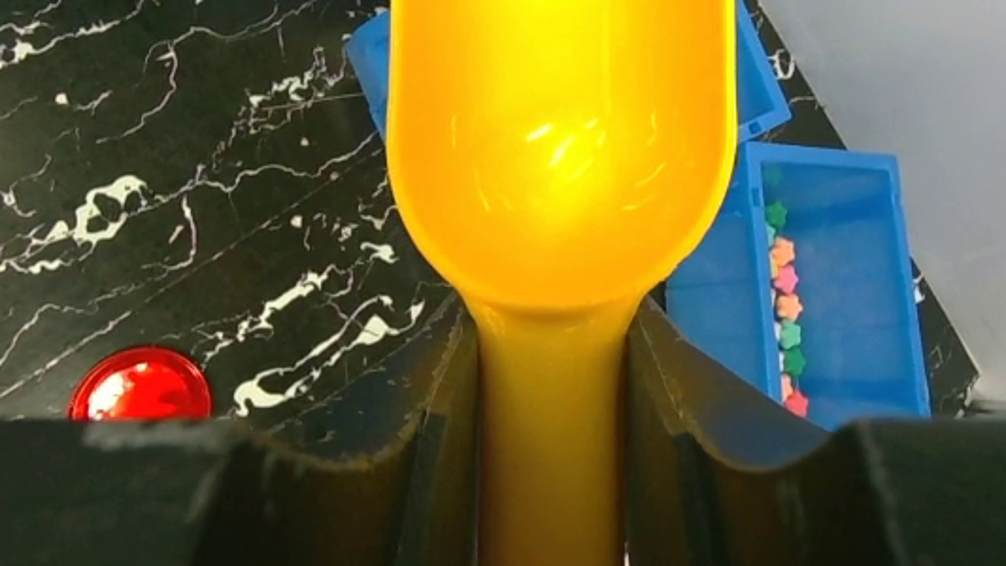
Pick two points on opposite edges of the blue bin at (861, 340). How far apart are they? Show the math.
Actual size ≈ 17.7 cm
Opposite edges: (667, 301), (910, 270)
Size in pixels = √((910 − 667)² + (301 − 270)²) = 245 px
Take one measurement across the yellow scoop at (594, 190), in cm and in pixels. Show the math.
Actual size ≈ 5.1 cm
Opposite edges: (395, 190), (723, 190)
Size in pixels = 723 − 395 = 328 px
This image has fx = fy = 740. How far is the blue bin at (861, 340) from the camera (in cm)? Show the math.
Depth = focal length × actual size ÷ size in pixels = 740 × 17.7 ÷ 245 = 53.5 cm
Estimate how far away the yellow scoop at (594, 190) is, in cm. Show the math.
Depth = focal length × actual size ÷ size in pixels = 740 × 5.1 ÷ 328 = 11.5 cm
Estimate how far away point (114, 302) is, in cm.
38.5
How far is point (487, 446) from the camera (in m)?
0.115
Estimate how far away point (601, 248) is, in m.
0.114
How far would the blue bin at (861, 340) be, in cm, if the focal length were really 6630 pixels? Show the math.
Depth = focal length × actual size ÷ size in pixels = 6630 × 17.7 ÷ 245 = 479.0 cm
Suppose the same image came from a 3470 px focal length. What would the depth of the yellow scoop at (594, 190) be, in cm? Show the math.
Depth = focal length × actual size ÷ size in pixels = 3470 × 5.1 ÷ 328 = 54.0 cm
